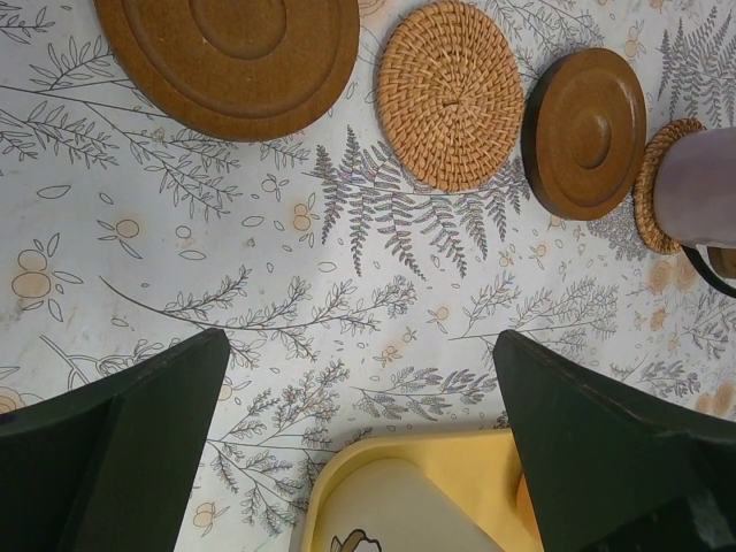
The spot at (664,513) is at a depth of 7 centimeters.
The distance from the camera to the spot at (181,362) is 11 centimeters.
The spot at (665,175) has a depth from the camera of 33 centimeters.
